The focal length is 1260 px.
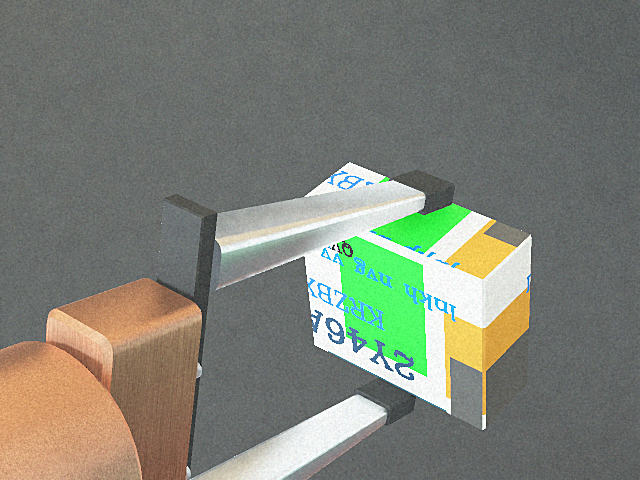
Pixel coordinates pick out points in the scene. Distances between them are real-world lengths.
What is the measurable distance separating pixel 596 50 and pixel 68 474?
58.51 inches

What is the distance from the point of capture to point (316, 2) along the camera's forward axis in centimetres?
167.3

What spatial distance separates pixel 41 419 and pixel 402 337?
0.18 m

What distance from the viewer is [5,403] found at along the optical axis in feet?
0.97

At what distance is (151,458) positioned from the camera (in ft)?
1.12

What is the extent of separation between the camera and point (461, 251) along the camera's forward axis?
0.41 meters

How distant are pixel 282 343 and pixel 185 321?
1230mm

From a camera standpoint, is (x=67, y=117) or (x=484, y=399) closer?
(x=484, y=399)

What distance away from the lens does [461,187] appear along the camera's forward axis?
5.327 ft

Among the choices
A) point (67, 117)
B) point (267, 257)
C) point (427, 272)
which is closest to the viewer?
point (267, 257)

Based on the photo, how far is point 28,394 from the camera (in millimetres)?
300

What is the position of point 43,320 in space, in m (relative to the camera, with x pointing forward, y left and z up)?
(1.544, 0.339, -0.099)

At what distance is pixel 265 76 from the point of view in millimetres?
1642

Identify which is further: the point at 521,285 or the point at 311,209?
the point at 521,285

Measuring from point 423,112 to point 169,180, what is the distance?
34.2cm

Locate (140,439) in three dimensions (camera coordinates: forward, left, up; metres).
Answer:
(0.335, 0.048, -0.053)

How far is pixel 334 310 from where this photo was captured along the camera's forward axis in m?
0.47

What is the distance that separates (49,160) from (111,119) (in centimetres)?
9.4

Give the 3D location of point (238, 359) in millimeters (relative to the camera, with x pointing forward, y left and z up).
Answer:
(1549, 100, -147)

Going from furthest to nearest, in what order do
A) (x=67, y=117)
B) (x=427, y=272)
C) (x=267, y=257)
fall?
(x=67, y=117) > (x=427, y=272) > (x=267, y=257)

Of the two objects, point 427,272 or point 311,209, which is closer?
point 311,209

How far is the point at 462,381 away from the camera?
436mm

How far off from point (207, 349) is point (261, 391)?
8.4 cm
